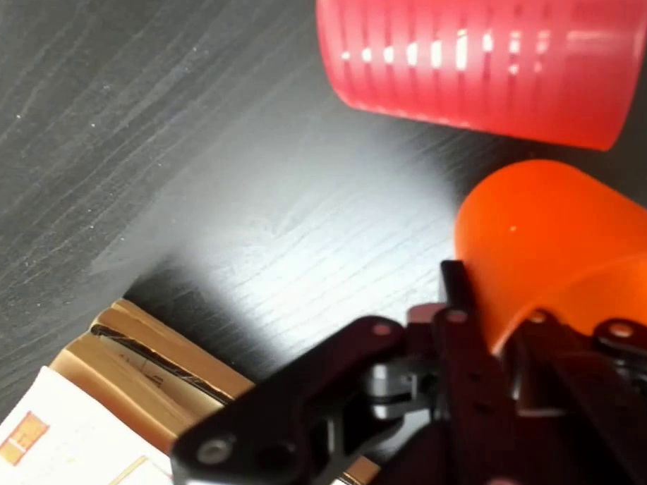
Need depth of the spot at pixel x=144, y=64 from the camera.
[1] 436 mm
[2] 114 mm
[3] 223 mm
[3] 223 mm
Give me the range from the camera to the spot at pixel x=259, y=165.
[1] 227 mm
[2] 121 mm
[3] 64 mm
[1] 227 mm
Depth of the spot at pixel x=281, y=140 from the viewer?
[1] 220 mm
[2] 100 mm
[1] 220 mm
Guess how far the spot at pixel x=281, y=174 is from the lens.
[1] 226 mm
[2] 377 mm
[3] 136 mm
[1] 226 mm
Estimate depth: the spot at pixel x=199, y=66.
[1] 406 mm
[2] 218 mm
[3] 759 mm
[4] 116 mm
[2] 218 mm
